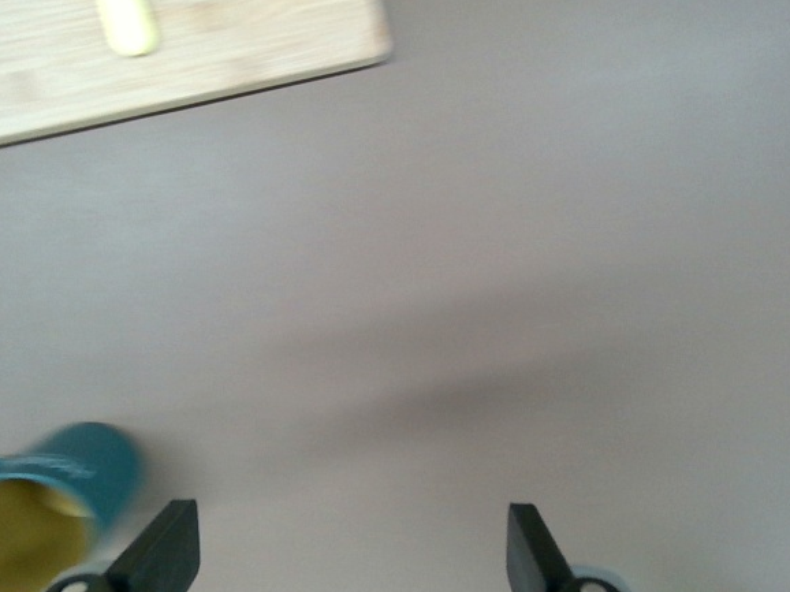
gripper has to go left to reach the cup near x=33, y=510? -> yes
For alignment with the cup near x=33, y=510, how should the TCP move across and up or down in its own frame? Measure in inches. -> It's 8.7 inches left and 3.3 inches down.
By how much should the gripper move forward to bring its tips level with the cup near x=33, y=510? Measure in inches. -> Estimated 6.7 inches.
